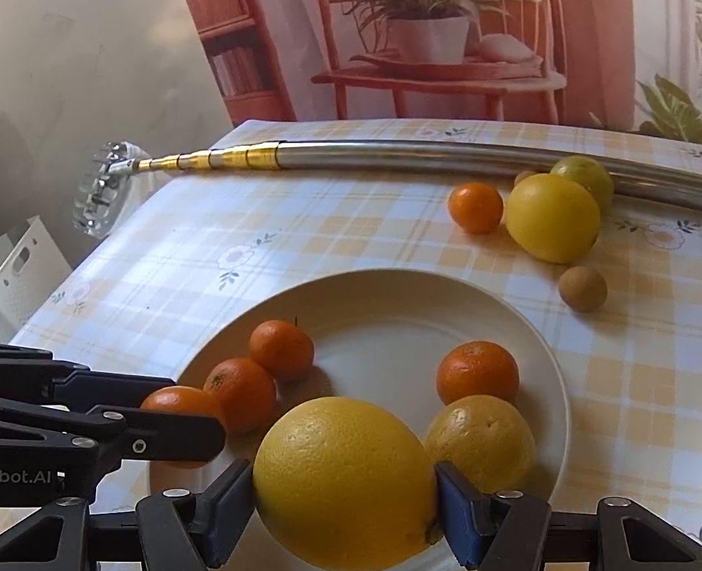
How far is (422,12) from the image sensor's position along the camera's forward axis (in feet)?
2.34

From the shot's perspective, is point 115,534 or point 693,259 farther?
point 693,259

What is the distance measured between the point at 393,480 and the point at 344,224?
29.1cm

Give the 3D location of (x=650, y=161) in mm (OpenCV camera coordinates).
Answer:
(266, -120, 375)

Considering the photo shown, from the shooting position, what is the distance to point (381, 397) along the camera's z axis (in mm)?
242

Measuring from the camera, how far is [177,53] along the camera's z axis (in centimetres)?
113.8

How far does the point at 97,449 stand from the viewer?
12.1 centimetres

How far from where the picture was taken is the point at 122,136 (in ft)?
4.05

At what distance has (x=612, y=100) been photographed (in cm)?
65.3

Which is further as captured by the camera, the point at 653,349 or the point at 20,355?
the point at 653,349

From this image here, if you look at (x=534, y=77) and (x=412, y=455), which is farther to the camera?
(x=534, y=77)

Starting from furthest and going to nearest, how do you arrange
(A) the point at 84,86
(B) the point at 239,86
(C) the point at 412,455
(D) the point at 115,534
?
(A) the point at 84,86 > (B) the point at 239,86 > (C) the point at 412,455 > (D) the point at 115,534

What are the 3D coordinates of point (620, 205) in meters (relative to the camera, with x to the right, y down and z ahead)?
(0.202, -0.067, 0.331)

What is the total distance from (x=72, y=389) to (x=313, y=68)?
848 millimetres

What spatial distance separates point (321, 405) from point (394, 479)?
0.03m

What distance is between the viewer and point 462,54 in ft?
2.41

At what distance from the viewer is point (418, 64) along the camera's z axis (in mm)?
788

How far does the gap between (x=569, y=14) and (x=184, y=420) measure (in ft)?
2.42

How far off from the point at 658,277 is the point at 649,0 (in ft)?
1.71

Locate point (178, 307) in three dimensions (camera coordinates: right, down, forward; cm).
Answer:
(-12.8, 1.4, 35.4)

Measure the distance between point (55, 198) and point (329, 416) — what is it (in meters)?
1.46

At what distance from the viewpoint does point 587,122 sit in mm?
702

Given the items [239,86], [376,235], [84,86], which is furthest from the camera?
[84,86]
